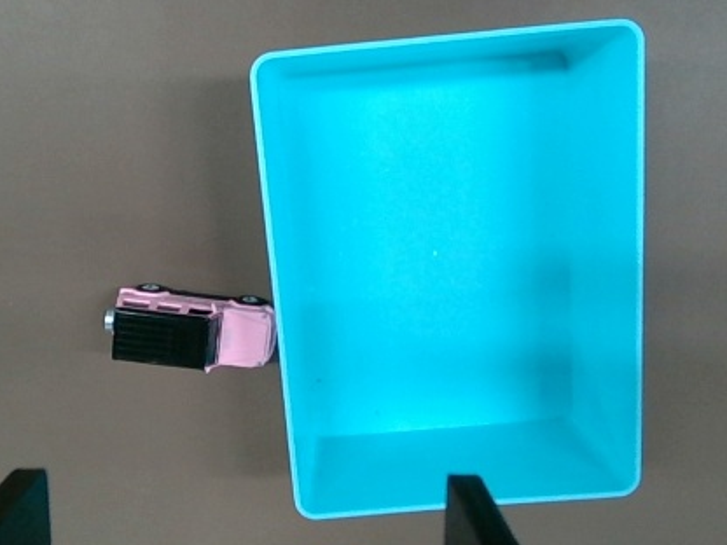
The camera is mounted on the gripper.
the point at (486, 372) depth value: 57.5 centimeters
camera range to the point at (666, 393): 59.2 centimeters
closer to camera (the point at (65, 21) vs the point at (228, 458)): the point at (65, 21)
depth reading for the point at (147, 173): 51.8 centimeters
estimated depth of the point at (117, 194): 52.0 centimeters
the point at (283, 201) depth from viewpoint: 51.1 centimeters
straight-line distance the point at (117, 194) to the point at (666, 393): 48.0 centimeters
